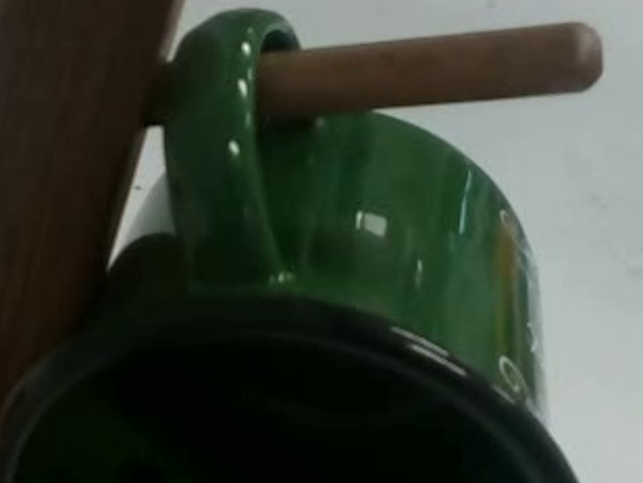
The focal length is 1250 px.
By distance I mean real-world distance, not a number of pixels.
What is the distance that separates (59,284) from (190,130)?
0.135 ft

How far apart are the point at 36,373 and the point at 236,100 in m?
0.050

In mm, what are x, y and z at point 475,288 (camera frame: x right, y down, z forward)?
(23, 7, 195)

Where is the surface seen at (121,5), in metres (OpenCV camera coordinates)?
(-0.026, -0.031, 0.165)

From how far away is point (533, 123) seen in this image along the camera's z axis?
19.26 inches

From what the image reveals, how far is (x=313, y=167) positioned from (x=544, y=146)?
300mm

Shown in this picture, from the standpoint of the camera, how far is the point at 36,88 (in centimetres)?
17.5

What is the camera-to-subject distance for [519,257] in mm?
220

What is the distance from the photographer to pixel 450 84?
172mm

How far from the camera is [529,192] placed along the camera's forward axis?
1.495 feet

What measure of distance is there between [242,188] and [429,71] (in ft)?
0.097

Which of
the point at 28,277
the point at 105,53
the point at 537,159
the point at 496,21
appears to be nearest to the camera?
the point at 105,53

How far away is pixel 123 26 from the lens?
0.548 ft

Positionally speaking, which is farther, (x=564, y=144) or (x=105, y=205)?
(x=564, y=144)

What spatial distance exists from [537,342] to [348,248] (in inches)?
1.89

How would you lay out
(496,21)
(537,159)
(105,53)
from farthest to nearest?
(496,21), (537,159), (105,53)

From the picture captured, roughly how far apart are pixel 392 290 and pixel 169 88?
0.141 feet

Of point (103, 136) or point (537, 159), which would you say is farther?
point (537, 159)

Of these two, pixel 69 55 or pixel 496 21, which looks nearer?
pixel 69 55

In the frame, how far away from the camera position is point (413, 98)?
0.176m

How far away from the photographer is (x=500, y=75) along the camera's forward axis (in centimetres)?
16.9

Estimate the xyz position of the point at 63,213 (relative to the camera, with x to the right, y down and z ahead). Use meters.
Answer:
(-0.039, -0.004, 0.189)

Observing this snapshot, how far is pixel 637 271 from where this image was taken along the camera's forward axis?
0.443 metres
